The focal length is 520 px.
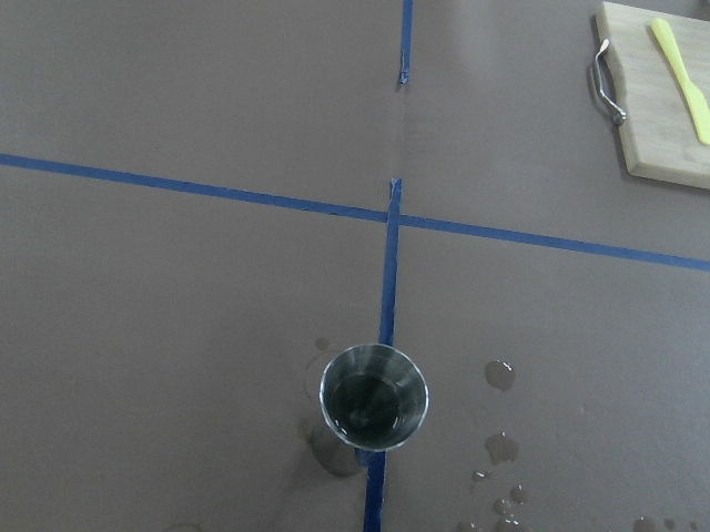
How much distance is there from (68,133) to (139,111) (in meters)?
0.058

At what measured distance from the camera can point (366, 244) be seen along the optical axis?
0.400m

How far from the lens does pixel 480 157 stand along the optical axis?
1.501ft

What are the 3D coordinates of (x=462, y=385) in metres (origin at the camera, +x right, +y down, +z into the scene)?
(0.073, 0.080, 0.354)

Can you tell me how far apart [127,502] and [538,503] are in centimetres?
24.7

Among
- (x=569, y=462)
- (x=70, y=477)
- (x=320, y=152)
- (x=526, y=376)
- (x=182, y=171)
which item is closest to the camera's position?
(x=70, y=477)

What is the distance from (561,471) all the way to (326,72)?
38.6 cm

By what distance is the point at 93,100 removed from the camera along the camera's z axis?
1.428ft

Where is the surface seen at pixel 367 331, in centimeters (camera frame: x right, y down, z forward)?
(0.9, 4.5, 36.4)

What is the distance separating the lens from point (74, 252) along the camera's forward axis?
36.8 cm

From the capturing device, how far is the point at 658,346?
38.7 centimetres

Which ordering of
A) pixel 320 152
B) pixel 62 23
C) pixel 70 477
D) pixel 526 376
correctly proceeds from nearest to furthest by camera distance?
1. pixel 70 477
2. pixel 526 376
3. pixel 320 152
4. pixel 62 23

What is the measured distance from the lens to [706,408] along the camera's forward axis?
36.7 centimetres

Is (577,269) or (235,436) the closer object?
(235,436)

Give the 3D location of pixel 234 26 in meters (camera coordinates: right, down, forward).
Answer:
(-0.117, -0.236, 0.501)

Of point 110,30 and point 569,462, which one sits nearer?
point 569,462

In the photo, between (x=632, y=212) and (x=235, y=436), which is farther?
(x=632, y=212)

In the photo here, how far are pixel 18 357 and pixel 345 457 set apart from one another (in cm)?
21.8

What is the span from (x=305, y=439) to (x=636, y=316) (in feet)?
0.879

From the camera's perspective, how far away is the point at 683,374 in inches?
14.88

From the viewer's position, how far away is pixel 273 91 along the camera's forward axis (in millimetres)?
465

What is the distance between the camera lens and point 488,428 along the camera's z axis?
34.2cm

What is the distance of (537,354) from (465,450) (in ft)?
0.299
